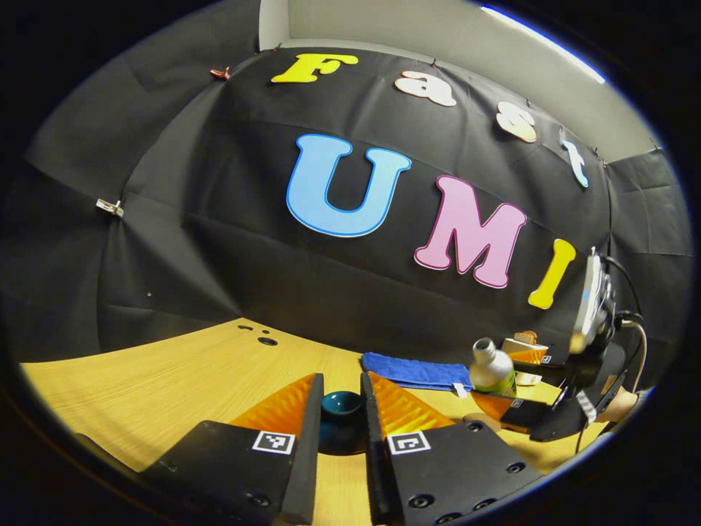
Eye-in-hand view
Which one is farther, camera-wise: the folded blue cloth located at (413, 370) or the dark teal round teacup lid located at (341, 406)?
the folded blue cloth
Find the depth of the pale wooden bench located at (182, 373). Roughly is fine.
around 9 in
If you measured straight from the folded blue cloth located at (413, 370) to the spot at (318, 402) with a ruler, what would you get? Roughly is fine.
around 20 in
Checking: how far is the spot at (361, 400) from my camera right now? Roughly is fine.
around 4 in
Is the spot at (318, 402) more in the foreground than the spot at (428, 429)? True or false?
false
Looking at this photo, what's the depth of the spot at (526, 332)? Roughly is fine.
around 24 in
